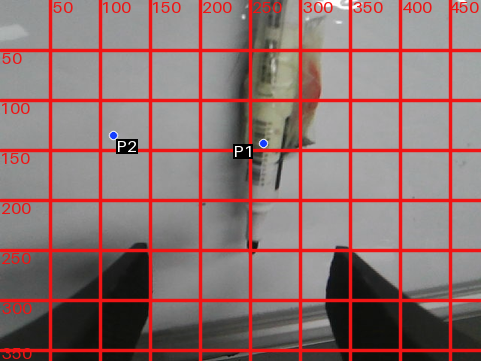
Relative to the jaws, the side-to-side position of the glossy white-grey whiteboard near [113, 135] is 2.0 inches to the left.
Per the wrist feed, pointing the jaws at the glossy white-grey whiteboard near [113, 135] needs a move up.
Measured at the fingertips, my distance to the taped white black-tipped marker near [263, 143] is 1.7 inches.
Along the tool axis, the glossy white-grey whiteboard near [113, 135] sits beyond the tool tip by 1.8 inches.
